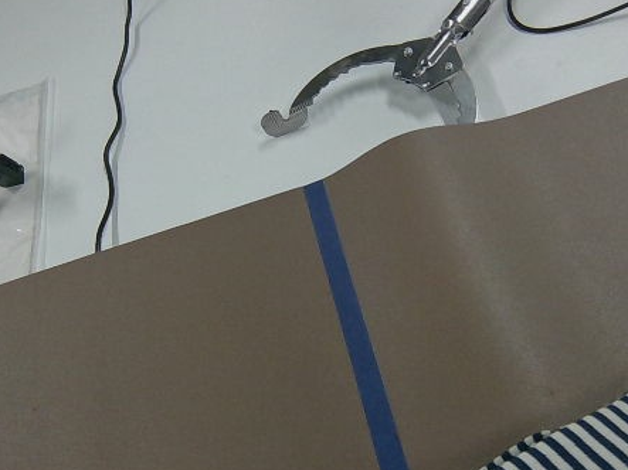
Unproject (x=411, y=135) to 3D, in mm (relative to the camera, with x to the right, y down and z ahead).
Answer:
(46, -47, 314)

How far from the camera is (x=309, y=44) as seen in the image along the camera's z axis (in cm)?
54.8

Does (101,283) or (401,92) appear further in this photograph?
(401,92)

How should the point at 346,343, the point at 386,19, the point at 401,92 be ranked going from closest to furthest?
the point at 346,343 < the point at 401,92 < the point at 386,19

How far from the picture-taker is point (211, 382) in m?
0.27

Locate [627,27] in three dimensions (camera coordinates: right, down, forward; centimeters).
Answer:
(22.4, -14.9, 47.5)

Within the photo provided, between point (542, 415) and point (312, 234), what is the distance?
0.13 metres

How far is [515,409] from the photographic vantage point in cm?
23.4

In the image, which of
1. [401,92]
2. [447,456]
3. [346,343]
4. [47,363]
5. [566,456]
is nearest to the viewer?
[566,456]

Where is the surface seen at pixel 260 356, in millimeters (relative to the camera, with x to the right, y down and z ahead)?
(-23, 51, 274)

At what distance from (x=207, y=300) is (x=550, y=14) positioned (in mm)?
361

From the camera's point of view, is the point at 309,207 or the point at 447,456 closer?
the point at 447,456

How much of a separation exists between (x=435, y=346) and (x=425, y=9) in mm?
361

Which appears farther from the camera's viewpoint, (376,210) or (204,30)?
(204,30)

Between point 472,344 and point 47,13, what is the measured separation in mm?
590

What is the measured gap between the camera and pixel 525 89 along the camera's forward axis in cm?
46.5

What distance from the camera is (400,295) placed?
0.895ft

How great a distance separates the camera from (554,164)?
11.44 inches

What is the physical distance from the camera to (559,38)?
485 mm

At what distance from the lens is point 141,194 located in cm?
49.8

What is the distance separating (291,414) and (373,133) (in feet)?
0.87

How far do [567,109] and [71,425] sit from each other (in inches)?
10.32

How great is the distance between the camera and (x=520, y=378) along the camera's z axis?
240 millimetres
